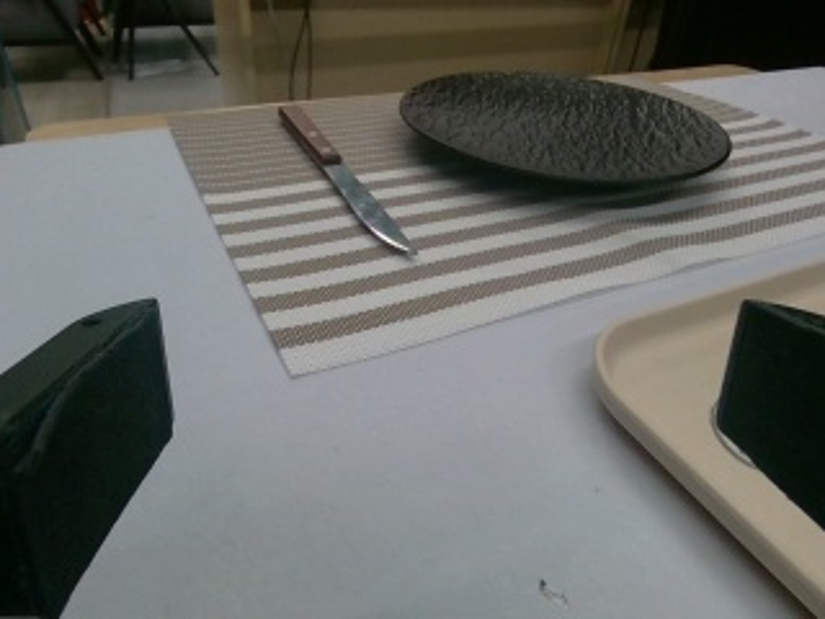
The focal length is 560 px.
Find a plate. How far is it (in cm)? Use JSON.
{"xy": [560, 127], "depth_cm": 38.9}
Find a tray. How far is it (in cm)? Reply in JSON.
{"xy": [663, 352], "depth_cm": 20.8}
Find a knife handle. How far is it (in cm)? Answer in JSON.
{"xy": [297, 122], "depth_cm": 37.1}
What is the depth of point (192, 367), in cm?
19.6
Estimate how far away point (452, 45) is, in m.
1.653
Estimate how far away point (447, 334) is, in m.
0.216
